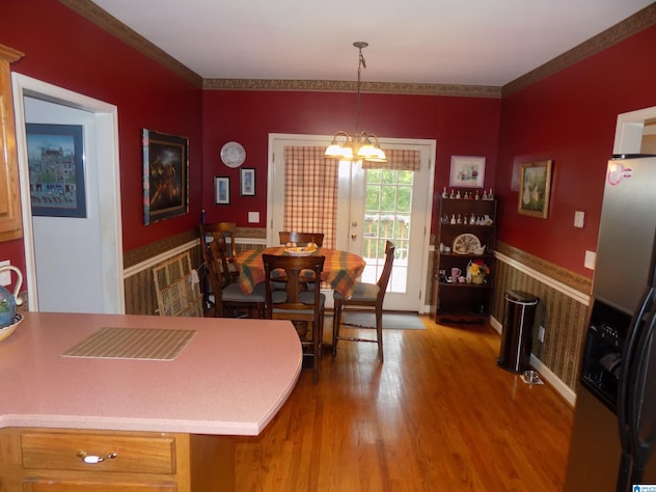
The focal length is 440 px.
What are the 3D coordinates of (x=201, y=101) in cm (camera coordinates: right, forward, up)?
(-148, 510, 170)

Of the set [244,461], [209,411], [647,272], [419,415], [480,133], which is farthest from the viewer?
[480,133]

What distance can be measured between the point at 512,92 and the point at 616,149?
2053 mm

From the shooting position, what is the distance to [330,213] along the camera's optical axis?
5266 millimetres

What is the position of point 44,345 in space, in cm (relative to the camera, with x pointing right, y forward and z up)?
(-111, 170, -39)

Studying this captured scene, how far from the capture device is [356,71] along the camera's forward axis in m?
4.48

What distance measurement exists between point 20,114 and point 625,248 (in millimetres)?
2894

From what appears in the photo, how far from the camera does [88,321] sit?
6.57 feet

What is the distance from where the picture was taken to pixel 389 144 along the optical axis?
5107 mm

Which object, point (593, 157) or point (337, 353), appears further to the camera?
point (337, 353)

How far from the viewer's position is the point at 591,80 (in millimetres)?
3237

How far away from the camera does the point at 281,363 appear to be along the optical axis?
1.61m

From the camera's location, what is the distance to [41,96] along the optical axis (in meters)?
2.48

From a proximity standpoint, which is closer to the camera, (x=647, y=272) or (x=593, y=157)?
(x=647, y=272)

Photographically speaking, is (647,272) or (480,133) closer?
(647,272)

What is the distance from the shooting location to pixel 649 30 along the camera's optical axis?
8.67 ft

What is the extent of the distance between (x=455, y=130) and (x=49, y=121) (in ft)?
13.2

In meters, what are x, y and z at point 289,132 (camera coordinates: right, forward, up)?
(-0.46, 5.13, 1.34)

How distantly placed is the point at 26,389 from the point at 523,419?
2.98 m

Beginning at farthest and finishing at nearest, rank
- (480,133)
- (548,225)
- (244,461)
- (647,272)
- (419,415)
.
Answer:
(480,133)
(548,225)
(419,415)
(244,461)
(647,272)

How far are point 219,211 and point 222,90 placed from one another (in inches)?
55.4

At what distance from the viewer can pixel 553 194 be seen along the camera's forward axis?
3714 millimetres

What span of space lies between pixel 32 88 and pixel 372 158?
7.52ft
